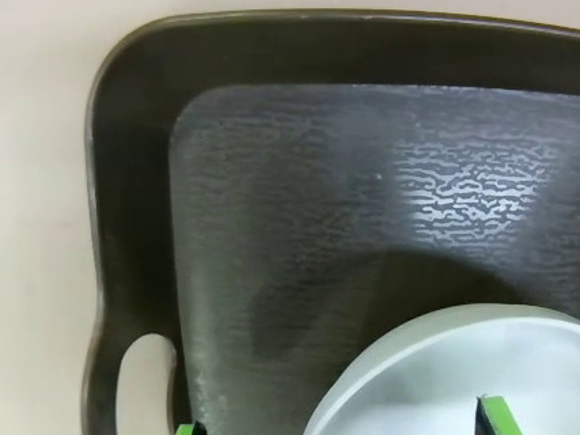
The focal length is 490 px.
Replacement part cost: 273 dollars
1. What's the camera's distance to the point at 50,204? (in cm) Roughly is fine.
15
2. Let me know the depth of the white bowl at 495,364. (in cm) Roughly is fine.
16
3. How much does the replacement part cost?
The replacement part costs 273 dollars.
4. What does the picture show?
A dark tray with a handle hole sits on a light surface, with part of a white bowl on it and green-tipped gripper fingers at the bottom edge.
5. Give the depth of the point at 417,12 relative to the camera. (in cm) Roughly is fine.
14
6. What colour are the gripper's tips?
Bright green
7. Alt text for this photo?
A round, pale dish rests on a dark tray with a textured surface.
